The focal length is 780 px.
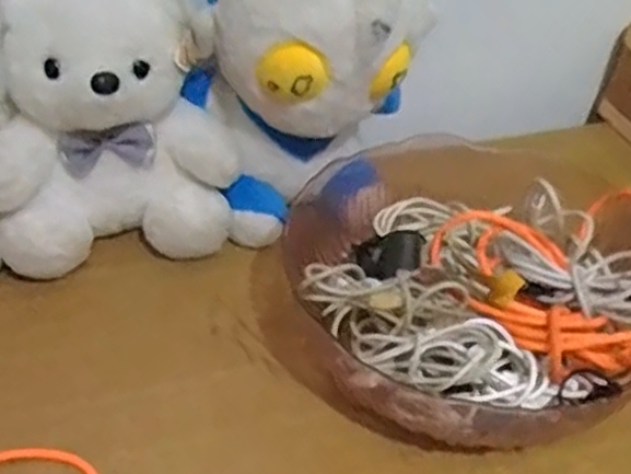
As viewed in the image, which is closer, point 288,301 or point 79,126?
point 79,126

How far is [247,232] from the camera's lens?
609mm

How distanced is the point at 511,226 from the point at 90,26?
29.8 centimetres

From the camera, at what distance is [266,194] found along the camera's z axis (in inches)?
24.50

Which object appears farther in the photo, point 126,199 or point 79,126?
point 126,199

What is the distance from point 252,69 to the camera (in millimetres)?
536

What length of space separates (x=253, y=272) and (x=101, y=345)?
12.8 cm

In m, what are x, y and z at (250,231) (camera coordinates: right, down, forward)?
(-0.051, -0.004, 0.610)

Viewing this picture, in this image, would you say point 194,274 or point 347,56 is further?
point 194,274

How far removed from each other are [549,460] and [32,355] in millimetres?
352

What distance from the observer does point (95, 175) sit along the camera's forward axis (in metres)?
0.561

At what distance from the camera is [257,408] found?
51.1cm

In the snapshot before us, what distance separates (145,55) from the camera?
1.679 feet

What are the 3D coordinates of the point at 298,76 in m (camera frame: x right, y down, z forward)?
(-0.012, -0.103, 0.516)

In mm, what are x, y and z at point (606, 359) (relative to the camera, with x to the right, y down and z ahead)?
(175, 75, 486)

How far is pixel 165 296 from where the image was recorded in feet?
1.909

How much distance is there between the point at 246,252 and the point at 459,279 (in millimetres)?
197

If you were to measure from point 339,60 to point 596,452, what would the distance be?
0.971 ft

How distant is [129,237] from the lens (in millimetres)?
616

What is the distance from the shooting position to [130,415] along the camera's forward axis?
19.77 inches

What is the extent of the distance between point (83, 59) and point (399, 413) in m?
0.290
